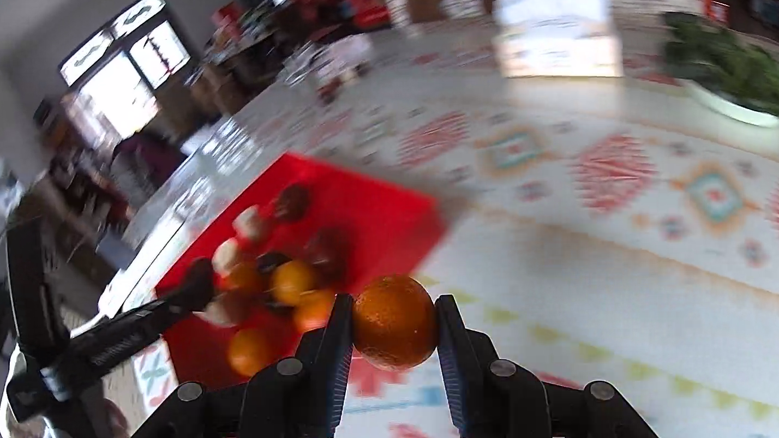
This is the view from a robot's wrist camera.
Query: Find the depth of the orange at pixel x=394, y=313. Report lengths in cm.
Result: 10.5 cm
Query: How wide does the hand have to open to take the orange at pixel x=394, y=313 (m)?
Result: 0.028 m
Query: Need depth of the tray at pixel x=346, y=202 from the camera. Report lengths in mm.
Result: 320 mm
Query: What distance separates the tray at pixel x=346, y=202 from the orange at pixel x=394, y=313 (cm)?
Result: 22.4 cm
